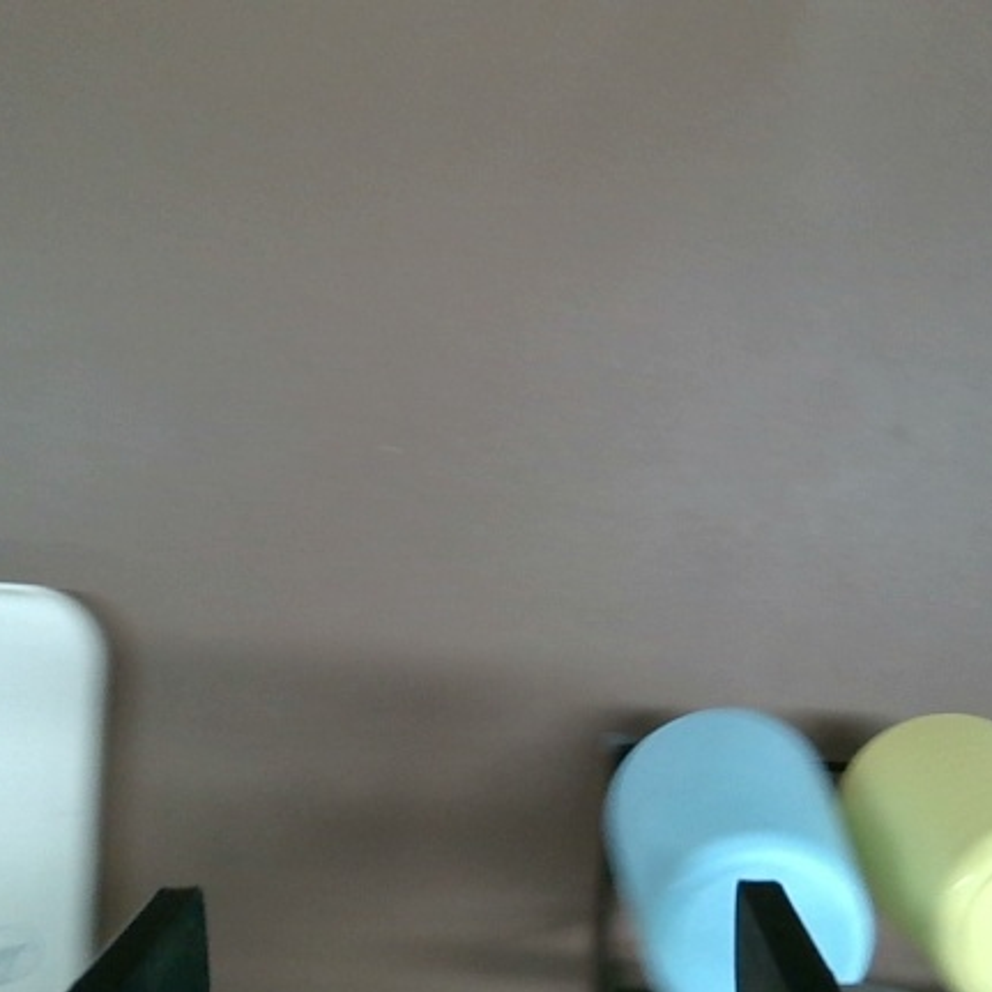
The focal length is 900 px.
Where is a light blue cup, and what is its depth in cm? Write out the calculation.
Location: (721, 804)
Opposite edges: (628, 909), (844, 837)
Span in the image = √((844 - 628)² + (909 - 837)²) = 228 px
Actual span ≈ 6.4 cm
Distance = focal length · actual span / span in the image = 900 · 6.4 / 228 = 25.3 cm
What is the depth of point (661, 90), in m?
0.38
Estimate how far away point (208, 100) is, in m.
0.39
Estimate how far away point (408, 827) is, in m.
0.39
